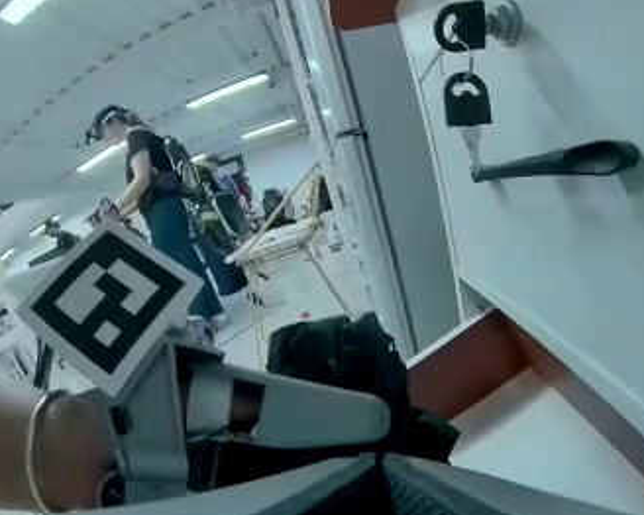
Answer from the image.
[request] Work out how far pixel (x=593, y=360) is from the camera's viewpoint. Give it in centimeters. Answer in a sentence.
[reply] Along the camera's viewing axis, pixel (x=593, y=360) is 9.3 centimeters out.
[request] Tell me the distance between the camera and pixel (x=427, y=360). Give it in centimeters. Answer in a sentence.
[reply] Pixel (x=427, y=360) has a depth from the camera of 27.8 centimeters.
[request] Compute the depth of pixel (x=116, y=339) in camera coordinates. Give it in centimeters. Answer in a sentence.
[reply] Pixel (x=116, y=339) has a depth from the camera of 10.9 centimeters.
[request] Is pixel (x=472, y=464) nearer than 50 centimeters to the camera or not?
[reply] yep
[request] Measure how far pixel (x=430, y=327) and pixel (x=593, y=360) are from each other. Give it in centimeters. Answer in a sentence.
[reply] From pixel (x=430, y=327) to pixel (x=593, y=360) it is 60.2 centimeters.
[request] Which is nearest the camera out of pixel (x=572, y=266) and pixel (x=619, y=250)? Answer in a sentence.
[reply] Of pixel (x=619, y=250) and pixel (x=572, y=266), the one nearer the lens is pixel (x=619, y=250).
[request] What distance is pixel (x=430, y=327) from the camera at, in centimeters? Answer in a sentence.
[reply] In this image, the depth of pixel (x=430, y=327) is roughly 66.5 centimeters.
